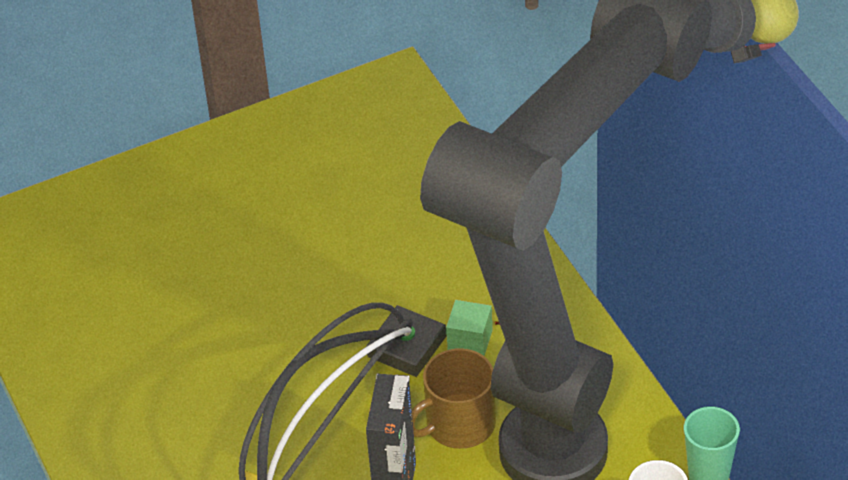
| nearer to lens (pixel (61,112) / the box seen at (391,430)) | The box seen at (391,430). |
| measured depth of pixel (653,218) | 3.78 m. |
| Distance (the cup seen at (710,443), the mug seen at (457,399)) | 0.33 m. |
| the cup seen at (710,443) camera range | 2.96 m. |
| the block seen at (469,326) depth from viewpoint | 3.11 m. |
